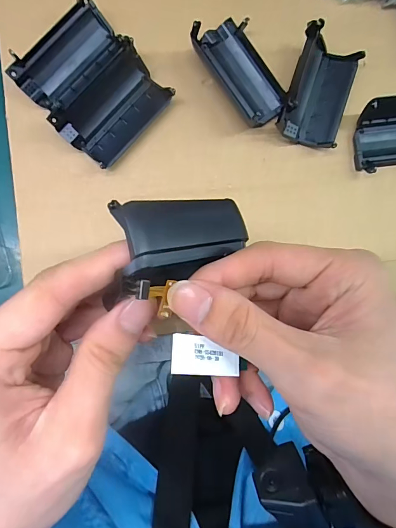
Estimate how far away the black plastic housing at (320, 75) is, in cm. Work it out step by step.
Edges: (324, 20), (286, 138)
Physical size ≈ 8.5 cm
Size in the image = √((324 − 286)² + (138 − 20)²) = 124 px
Focal length ≈ 360 px
Depth = focal length × physical size / size in the image = 360 × 8.5 / 124 = 24.7 cm
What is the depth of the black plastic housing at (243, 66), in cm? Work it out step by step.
Edges: (198, 21), (252, 127)
Physical size ≈ 8.3 cm
Size in the image = √((252 − 198)² + (127 − 21)²) = 119 px
Depth = focal length × physical size / size in the image = 360 × 8.3 / 119 = 25.1 cm
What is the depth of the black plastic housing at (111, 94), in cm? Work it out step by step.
Edges: (140, 57), (66, 141)
Physical size ≈ 7.4 cm
Size in the image = √((140 − 66)² + (141 − 57)²) = 112 px
Depth = focal length × physical size / size in the image = 360 × 7.4 / 112 = 23.8 cm
